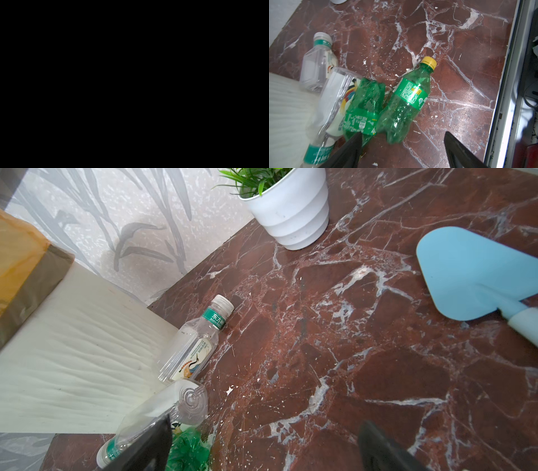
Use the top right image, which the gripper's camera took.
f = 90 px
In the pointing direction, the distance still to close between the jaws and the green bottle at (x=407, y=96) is 6.7 centimetres.
